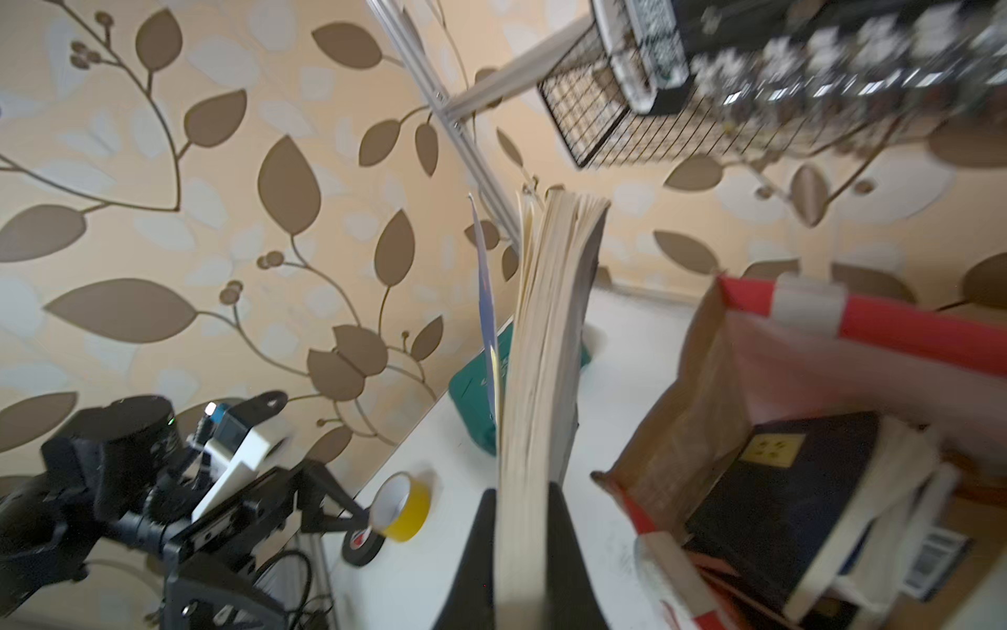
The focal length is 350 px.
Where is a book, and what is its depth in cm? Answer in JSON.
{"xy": [816, 475], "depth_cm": 24.5}
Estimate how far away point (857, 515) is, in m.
0.211
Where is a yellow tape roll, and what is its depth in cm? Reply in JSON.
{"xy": [400, 506], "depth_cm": 61.6}
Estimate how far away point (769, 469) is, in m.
0.279
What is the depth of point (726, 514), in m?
0.281
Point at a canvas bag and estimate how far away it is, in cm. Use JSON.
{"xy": [792, 348], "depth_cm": 26.8}
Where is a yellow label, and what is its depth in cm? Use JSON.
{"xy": [771, 449], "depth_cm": 29.1}
